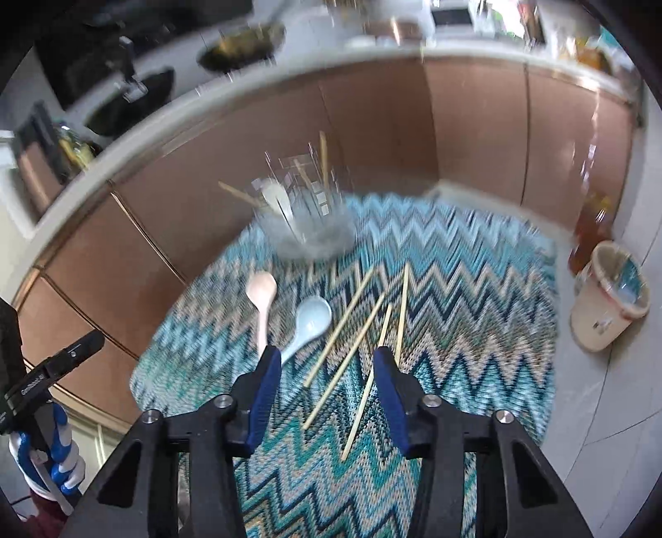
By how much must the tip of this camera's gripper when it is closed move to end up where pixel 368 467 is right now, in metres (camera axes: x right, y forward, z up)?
(0.039, 0.071, -0.138)

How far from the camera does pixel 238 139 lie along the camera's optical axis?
48.2 centimetres

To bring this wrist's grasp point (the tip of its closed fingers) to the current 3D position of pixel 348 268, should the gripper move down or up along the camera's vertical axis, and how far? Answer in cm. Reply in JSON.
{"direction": "up", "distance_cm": 6.5}

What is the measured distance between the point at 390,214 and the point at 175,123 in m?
0.476

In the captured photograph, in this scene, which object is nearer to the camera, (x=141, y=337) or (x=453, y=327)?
(x=453, y=327)

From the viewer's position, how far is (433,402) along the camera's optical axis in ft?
0.243

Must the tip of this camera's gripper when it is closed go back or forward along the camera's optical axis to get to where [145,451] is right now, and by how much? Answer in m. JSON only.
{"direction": "back", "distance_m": 0.082}

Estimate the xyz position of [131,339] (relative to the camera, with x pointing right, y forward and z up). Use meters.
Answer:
(-0.500, 0.499, -0.131)

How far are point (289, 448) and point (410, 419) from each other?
8.70 inches

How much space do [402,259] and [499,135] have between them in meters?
0.887

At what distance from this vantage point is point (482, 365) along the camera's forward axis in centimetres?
22.7

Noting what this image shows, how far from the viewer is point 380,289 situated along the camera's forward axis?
34.2 cm

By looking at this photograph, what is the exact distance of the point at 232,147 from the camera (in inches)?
19.09

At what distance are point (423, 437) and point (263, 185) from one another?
385mm

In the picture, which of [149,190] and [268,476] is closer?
[268,476]

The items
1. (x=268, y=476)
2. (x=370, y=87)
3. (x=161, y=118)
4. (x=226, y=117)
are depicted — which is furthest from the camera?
(x=370, y=87)

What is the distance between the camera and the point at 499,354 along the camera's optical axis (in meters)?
0.226

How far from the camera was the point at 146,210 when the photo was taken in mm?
417

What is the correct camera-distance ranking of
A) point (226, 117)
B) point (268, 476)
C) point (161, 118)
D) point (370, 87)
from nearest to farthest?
point (268, 476), point (161, 118), point (226, 117), point (370, 87)

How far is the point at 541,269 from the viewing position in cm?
26.9

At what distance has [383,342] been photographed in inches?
11.32

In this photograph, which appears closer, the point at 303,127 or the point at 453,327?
the point at 453,327

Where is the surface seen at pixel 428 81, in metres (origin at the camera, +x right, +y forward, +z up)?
(0.434, 0.750, 0.882)

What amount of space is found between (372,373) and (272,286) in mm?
205

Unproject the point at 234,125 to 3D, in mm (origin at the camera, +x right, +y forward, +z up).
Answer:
(-208, 458, 365)

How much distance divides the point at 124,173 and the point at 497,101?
3.895 ft

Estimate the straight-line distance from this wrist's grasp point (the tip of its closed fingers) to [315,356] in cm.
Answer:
18.1
